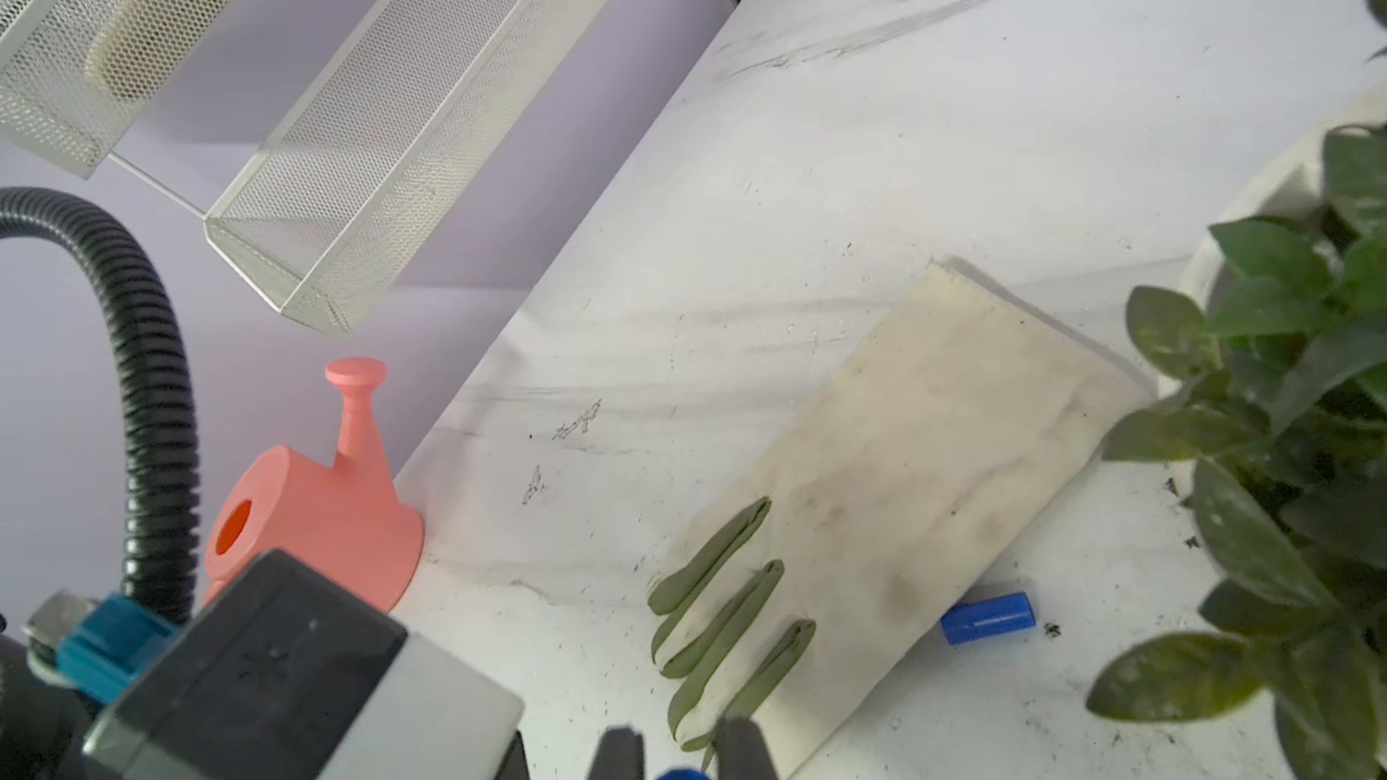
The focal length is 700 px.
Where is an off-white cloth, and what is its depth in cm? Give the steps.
Pixel: (930, 450)
Edge pixels: (673, 730), (1052, 318)
Span in the image = √((1052 − 673)² + (730 − 318)²) = 560 px
Real span ≈ 25.7 cm
Distance from the camera = focal length × real span / span in the image = 700 × 25.7 / 560 = 32.1 cm
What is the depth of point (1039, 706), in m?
0.263
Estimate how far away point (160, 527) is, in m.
0.108
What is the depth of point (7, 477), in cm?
51.1
